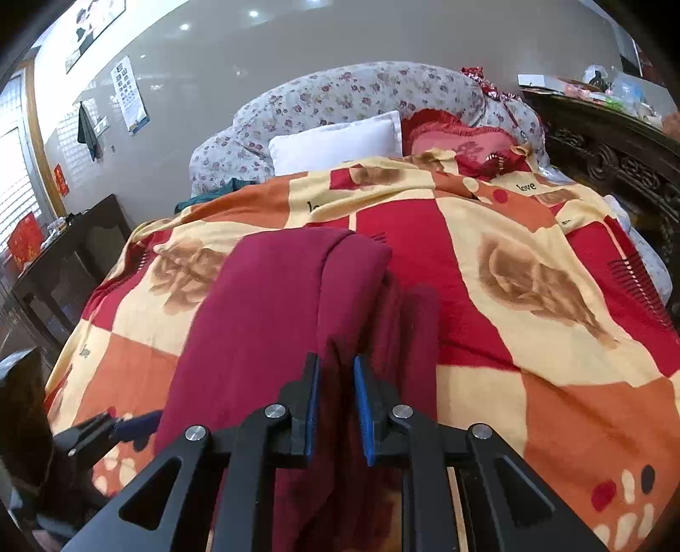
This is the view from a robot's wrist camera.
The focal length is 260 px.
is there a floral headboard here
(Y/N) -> Y
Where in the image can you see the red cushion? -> 463,148
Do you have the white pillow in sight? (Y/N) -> Y
